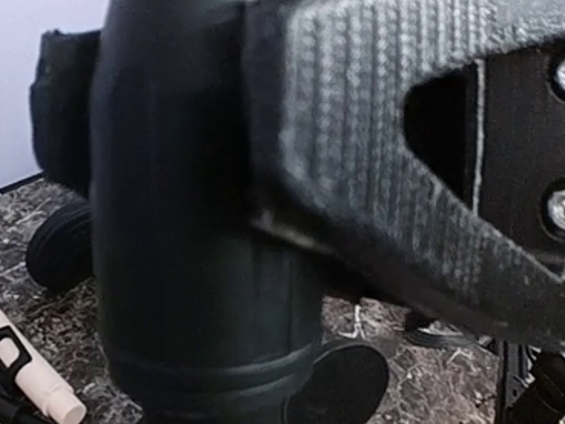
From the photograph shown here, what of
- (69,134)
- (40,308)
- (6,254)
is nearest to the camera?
(69,134)

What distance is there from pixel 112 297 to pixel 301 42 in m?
0.03

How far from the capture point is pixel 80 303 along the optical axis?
1.708ft

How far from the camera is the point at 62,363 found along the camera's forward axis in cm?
44.4

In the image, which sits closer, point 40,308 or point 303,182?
point 303,182

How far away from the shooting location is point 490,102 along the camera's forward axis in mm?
72

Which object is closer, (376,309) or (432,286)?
(432,286)

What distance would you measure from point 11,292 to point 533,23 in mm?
547

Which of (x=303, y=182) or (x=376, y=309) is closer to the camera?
(x=303, y=182)

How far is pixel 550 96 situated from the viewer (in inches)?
2.75

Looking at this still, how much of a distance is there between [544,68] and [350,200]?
4.9 centimetres

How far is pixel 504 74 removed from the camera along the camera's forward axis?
0.07 m

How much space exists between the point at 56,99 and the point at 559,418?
2.147ft

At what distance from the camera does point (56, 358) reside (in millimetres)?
446

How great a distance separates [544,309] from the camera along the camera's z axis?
0.07m

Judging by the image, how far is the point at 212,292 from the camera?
0.151 feet

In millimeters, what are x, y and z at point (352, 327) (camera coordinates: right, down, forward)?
(91, 146, 662)

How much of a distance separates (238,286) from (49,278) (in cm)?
50.5

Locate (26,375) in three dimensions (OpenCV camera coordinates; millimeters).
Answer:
(-197, 126, 360)

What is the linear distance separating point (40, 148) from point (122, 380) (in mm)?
27

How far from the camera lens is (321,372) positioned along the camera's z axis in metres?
0.44

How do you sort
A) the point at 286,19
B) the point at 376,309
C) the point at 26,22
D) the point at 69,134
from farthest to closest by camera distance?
1. the point at 376,309
2. the point at 26,22
3. the point at 69,134
4. the point at 286,19

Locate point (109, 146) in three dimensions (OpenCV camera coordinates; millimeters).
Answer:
(-16, -6, 47)
